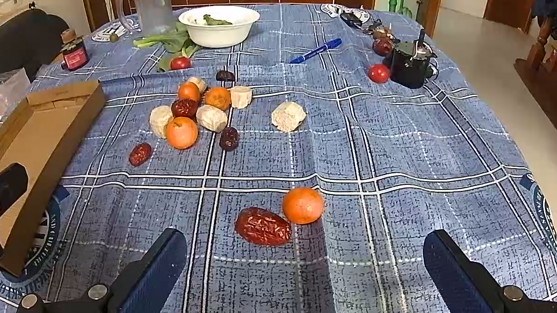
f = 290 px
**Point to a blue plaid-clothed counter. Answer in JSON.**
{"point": [356, 153]}

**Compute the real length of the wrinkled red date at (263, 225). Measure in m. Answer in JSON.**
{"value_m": 0.04}

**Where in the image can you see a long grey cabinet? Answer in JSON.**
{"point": null}

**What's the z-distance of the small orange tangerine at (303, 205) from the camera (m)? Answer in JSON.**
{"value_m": 0.22}

